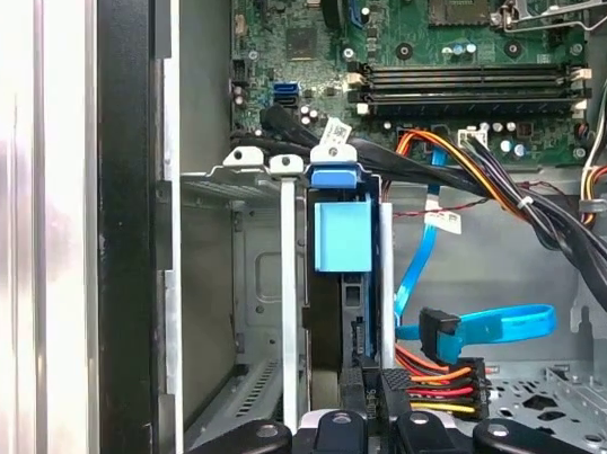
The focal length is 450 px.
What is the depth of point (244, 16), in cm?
30.9
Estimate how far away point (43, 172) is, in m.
0.334
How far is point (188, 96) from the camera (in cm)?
23.1
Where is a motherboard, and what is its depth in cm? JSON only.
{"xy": [383, 37], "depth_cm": 30.9}
